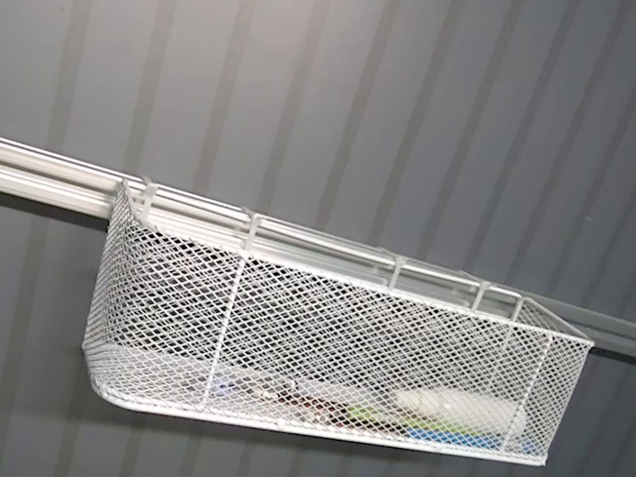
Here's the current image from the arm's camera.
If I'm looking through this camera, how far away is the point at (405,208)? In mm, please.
545 mm
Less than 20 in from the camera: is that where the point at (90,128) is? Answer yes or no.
yes
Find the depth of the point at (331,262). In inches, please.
19.7 in
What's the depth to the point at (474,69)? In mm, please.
544 mm
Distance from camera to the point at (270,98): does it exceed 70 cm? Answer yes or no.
no
